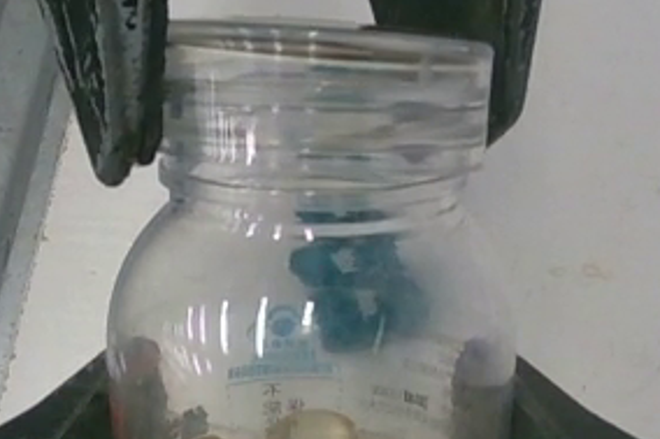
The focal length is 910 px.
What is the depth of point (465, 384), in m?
0.103
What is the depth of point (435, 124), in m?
0.098
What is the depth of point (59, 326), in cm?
32.3
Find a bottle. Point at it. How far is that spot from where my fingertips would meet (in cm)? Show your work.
Where the fingertips would meet: pixel (313, 360), depth: about 14.9 cm
Bottle: pixel (310, 344), depth: about 9.6 cm
Ahead = object depth - fingertip depth = 9.6 - 14.9 = -5.3 cm
Right of the fingertips: about 0.0 cm
Down from the fingertips: about -0.8 cm
Straight-line distance = sqrt(ahead^2 + right^2 + down^2) = sqrt((-5.3)^2 + 0.0^2 + (-0.8)^2) = 5.4 cm
